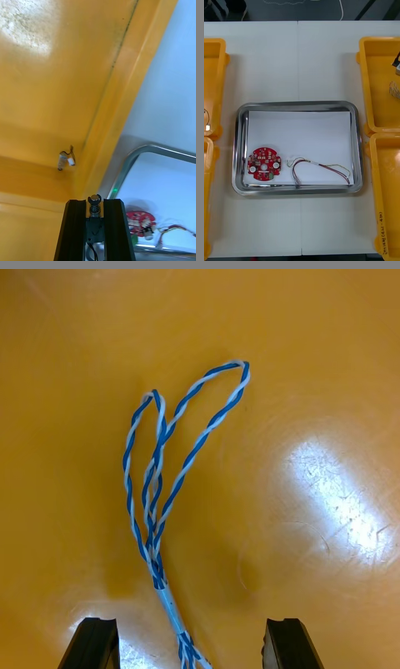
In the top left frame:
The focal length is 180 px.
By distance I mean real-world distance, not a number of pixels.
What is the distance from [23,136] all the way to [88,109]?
0.332 feet

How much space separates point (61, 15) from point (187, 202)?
389 mm

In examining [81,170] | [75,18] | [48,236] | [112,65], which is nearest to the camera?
[75,18]

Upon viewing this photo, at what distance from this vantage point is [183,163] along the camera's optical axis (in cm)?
31.5

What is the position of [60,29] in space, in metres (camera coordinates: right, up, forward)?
(-0.046, 0.124, 0.212)

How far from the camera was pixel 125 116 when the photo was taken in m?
0.197

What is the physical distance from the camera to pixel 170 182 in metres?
0.329

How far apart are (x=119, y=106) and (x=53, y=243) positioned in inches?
11.84

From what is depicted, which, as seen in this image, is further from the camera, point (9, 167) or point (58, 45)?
point (9, 167)

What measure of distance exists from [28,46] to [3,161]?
6.41 inches

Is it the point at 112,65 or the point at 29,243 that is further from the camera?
the point at 29,243

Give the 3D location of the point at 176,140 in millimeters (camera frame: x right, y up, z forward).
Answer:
(131, -17, 299)

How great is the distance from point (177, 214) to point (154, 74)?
284mm

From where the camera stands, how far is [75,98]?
0.810ft

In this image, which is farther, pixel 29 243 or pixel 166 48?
pixel 29 243

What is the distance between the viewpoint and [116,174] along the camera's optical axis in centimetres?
30.5

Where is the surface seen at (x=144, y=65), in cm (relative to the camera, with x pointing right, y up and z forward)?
(4.7, 6.6, 17.9)

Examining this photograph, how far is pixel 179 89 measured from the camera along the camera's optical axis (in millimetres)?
266

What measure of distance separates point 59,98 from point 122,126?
9.9 cm

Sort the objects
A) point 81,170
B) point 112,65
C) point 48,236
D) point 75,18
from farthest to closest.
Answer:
point 48,236, point 81,170, point 112,65, point 75,18

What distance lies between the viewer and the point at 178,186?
0.335 m

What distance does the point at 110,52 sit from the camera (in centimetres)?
23.1

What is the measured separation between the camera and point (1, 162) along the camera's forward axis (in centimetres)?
25.2
